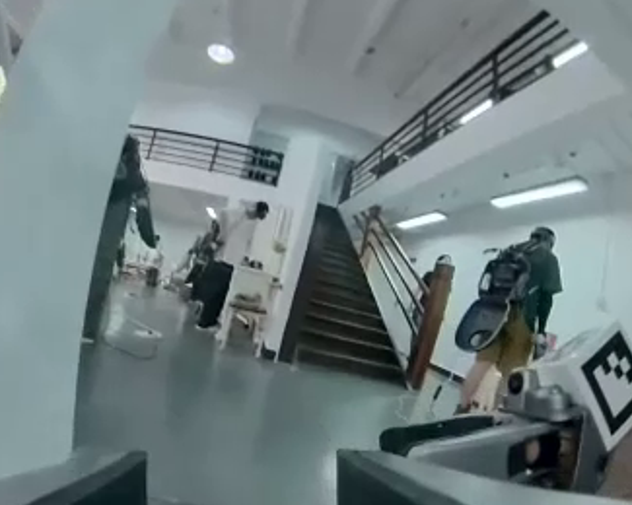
What's the straight distance from pixel (419,333) over to pixel (271,67) (meters)? Roughly is fine. -> 6.2m
Point to the dark staircase. -> (339,296)
